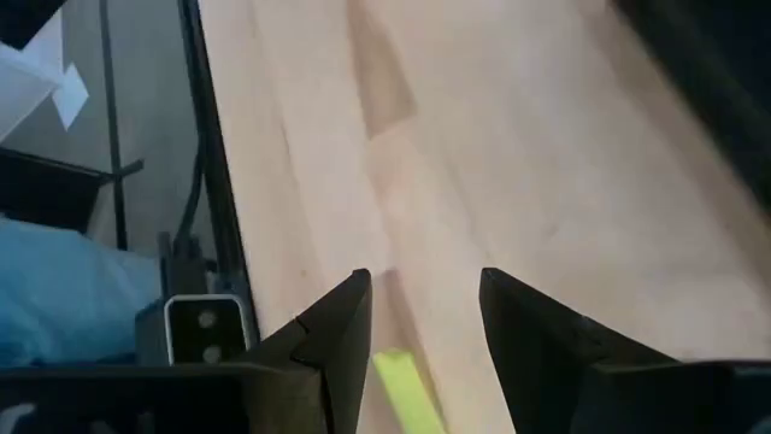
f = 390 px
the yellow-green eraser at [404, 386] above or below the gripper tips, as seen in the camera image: below
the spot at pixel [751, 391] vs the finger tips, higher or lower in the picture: lower
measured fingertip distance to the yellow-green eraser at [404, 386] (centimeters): 8.7
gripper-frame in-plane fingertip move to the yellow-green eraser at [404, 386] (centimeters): left 0.6, down 7.6
